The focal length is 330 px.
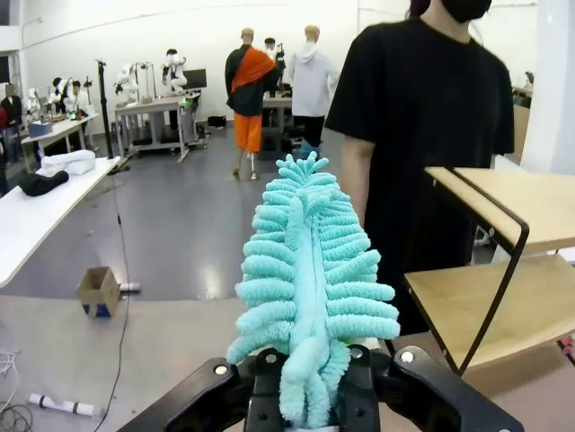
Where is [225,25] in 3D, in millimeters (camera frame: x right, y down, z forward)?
(-1116, -3496, 5034)

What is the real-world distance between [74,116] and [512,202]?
478.9 cm

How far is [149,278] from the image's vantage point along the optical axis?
6.927ft

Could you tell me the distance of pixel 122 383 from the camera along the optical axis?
4.401 feet

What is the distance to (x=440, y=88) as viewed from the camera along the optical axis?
60.0cm

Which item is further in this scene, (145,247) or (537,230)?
(145,247)

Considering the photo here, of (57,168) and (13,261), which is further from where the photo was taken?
(57,168)

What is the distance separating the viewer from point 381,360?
0.327 feet

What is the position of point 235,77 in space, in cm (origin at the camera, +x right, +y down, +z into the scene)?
(-56.2, -153.4, 323.2)

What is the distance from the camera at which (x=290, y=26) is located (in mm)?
5321

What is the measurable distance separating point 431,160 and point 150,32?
19.322 ft

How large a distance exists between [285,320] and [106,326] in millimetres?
1997

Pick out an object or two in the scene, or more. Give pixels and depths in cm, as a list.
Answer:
- fluffy turquoise microfibre duster (310, 279): 11.9 cm

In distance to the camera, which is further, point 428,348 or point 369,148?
point 369,148

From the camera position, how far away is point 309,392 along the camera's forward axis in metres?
0.08

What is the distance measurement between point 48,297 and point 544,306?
259.5cm

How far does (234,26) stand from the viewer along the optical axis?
508.1cm

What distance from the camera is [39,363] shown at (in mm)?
1334
